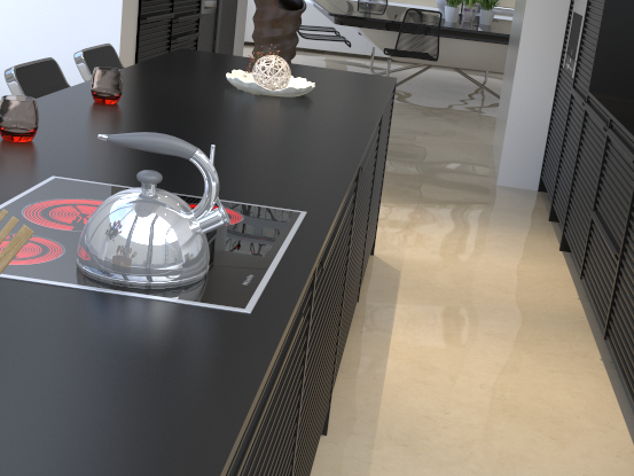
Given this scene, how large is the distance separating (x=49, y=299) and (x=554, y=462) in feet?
6.38

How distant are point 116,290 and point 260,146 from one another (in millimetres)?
1256

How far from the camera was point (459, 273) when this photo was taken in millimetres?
4747

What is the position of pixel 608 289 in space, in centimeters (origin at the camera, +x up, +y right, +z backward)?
(-20, 115, -395)

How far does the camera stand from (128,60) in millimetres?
5414

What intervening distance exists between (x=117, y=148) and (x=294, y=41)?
6144mm

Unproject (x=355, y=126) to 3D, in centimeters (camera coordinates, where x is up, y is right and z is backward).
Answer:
(36, 13, -330)

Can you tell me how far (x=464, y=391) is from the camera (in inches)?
137

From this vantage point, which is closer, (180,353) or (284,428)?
(180,353)

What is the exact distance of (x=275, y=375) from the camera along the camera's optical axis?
1535mm

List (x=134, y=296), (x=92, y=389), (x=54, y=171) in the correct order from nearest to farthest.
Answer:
(x=92, y=389), (x=134, y=296), (x=54, y=171)

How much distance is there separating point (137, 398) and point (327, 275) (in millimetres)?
1051

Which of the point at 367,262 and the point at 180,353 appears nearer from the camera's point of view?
the point at 180,353

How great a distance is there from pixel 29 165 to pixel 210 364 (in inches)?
43.6

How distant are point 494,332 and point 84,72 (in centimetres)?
199

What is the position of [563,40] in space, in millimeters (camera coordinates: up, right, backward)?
(1260, 1573, -6385)

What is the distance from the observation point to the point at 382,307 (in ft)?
13.7

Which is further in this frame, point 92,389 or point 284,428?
point 284,428

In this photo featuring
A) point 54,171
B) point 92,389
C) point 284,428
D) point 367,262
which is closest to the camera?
point 92,389

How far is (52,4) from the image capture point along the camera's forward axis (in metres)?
5.24

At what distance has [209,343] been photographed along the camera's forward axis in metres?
1.47

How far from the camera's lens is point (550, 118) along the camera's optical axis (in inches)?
256

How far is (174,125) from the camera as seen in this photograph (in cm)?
297
